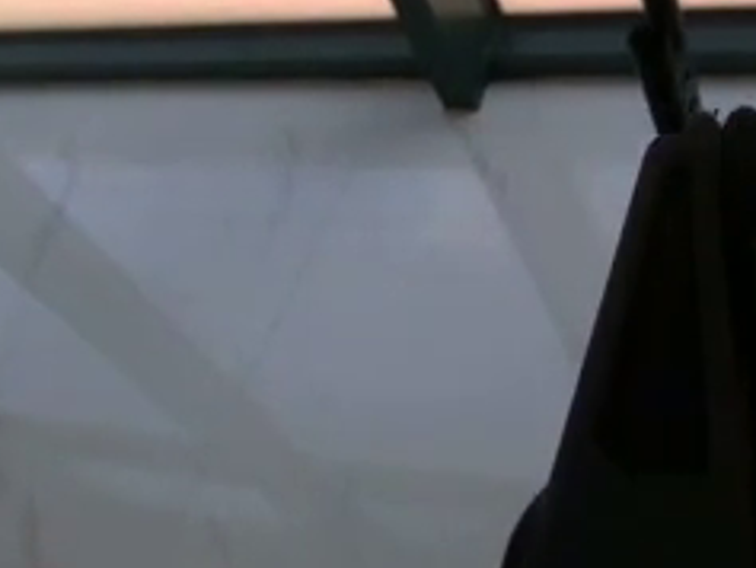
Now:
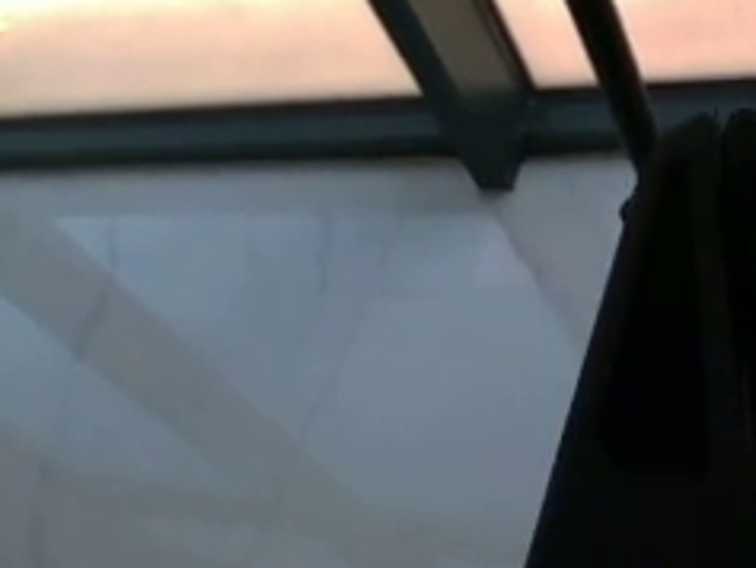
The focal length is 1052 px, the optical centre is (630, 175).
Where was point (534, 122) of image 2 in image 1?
[500, 46]
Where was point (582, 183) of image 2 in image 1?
[546, 105]
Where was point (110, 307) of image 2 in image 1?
[60, 228]
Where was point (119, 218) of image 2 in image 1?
[68, 140]
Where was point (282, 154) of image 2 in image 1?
[236, 78]
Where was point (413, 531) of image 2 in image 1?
[371, 440]
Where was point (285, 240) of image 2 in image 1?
[240, 163]
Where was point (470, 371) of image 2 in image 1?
[428, 288]
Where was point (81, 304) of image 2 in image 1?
[30, 225]
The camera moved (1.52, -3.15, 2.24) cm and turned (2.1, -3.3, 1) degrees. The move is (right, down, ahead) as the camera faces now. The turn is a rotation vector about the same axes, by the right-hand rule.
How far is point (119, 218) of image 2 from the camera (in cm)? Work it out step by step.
In image 1: (68, 140)
Lens distortion: small
Without the rotation = (68, 140) rotated by (-2.1, 3.3, -1) degrees = (144, 188)
Disparity in y = 188 - 218 = -30 px
Pixels from centre = 188 - 175 = 13 px
Depth = (focal length × move down - pixels from centre × move ahead) / disparity = (1052 × (-3.15) - 13 × 2.24) / (-30) = (-3313.8 - 29.12) / (-30) = -3342.92 / (-30) = 111.4 cm
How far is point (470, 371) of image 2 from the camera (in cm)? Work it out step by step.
In image 1: (428, 288)
Lens distortion: small
Without the rotation = (428, 288) rotated by (-2.1, 3.3, -1) degrees = (492, 329)
Disparity in y = 329 - 371 = -42 px
Pixels from centre = 329 - 175 = 154 px
Depth = (focal length × move down - pixels from centre × move ahead) / disparity = (1052 × (-3.15) - 154 × 2.24) / (-42) = (-3313.8 - 344.96) / (-42) = -3658.76 / (-42) = 87.1 cm
